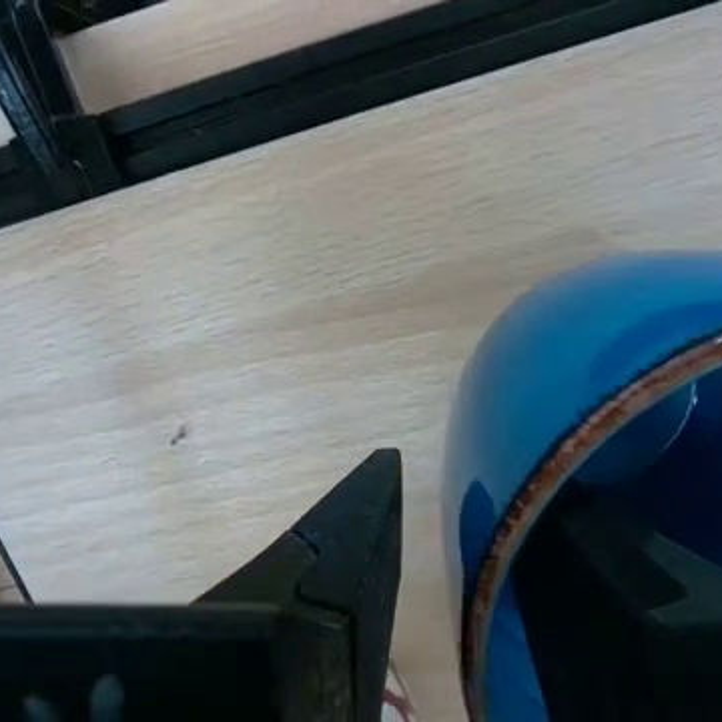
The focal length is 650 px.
Depth-wise, along the approach, the blue mug lies in front of the fingers by 0.054 meters.
The horizontal offset in the image from the tool tip to the blue mug is 0.066 meters to the right.
